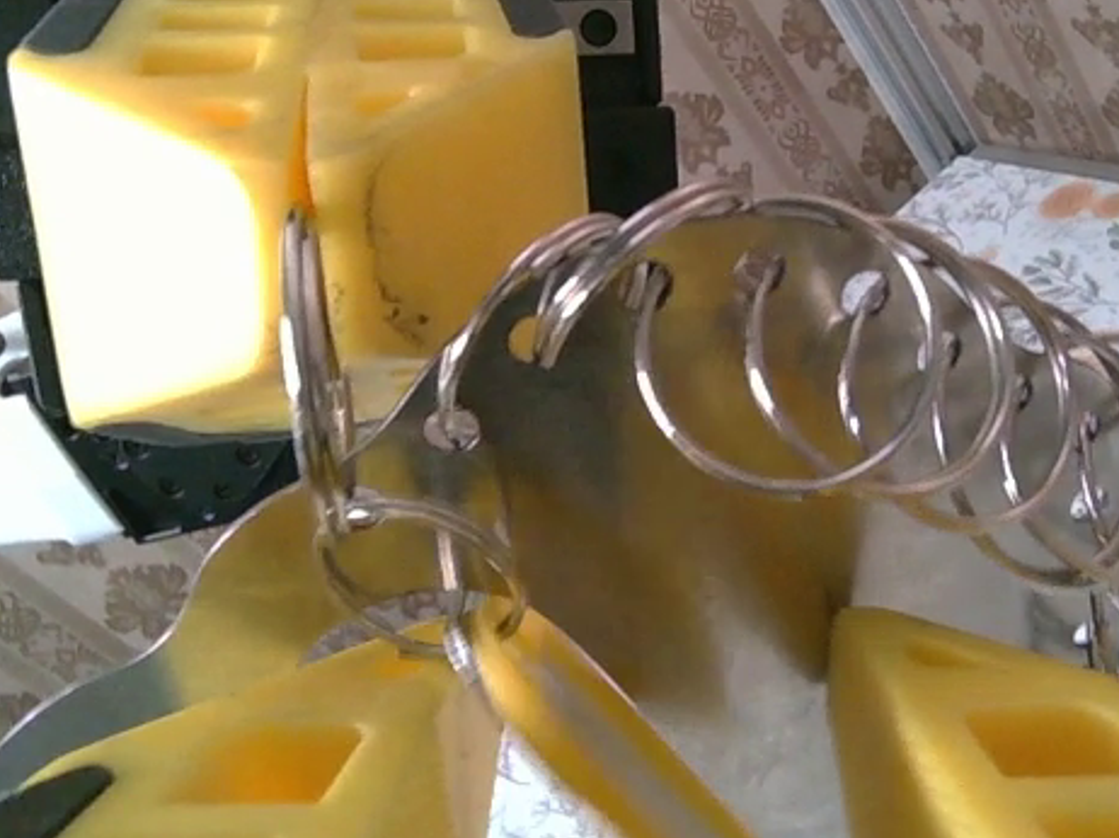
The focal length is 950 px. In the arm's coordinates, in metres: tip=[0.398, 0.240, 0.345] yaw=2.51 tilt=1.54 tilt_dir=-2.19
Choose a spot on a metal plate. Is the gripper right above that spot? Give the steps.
Metal plate: pixel (672, 517)
Spot straight below the gripper: (665, 655)
Gap right in the picture ≈ 0.012 m
Gap up in the picture ≈ -0.003 m
Picture right, in the arm's axes = (cos(yaw), sin(yaw)) = (cos(2.51), sin(2.51)) = (-0.807, 0.590)
Picture up, in the arm's axes = (-sin(yaw), cos(yaw)) = (-0.590, -0.807)
Move = gap right × picture right + gap up × picture up = 0.012 × (-0.807, 0.590) + (-0.003) × (-0.590, -0.807) = (-0.008, 0.010) m
New position = tip + move = (0.398, 0.240) + (-0.008, 0.010) = (0.390, 0.250) m
Length of the move = √((-0.008)² + 0.010²) = 0.013 m
Lined up (within 0.02 m)? 0.013 < 0.02, so yes
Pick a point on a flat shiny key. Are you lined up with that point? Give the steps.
Flat shiny key: pixel (601, 759)
Spot straight below the gripper: (665, 655)
Gap right in the picture ≈ -0.001 m
Gap up in the picture ≈ -0.016 m
Picture right, in the arm's axes = (cos(yaw), sin(yaw)) = (cos(2.51), sin(2.51)) = (-0.807, 0.590)
Picture up, in the arm's axes = (-sin(yaw), cos(yaw)) = (-0.590, -0.807)
Move = gap right × picture right + gap up × picture up = -0.001 × (-0.807, 0.590) + (-0.016) × (-0.590, -0.807) = (0.010, 0.012) m
New position = tip + move = (0.398, 0.240) + (0.010, 0.012) = (0.408, 0.252) m
Length of the move = √(0.010² + 0.012²) = 0.016 m
Lined up (within 0.02 m)? 0.016 < 0.02, so yes
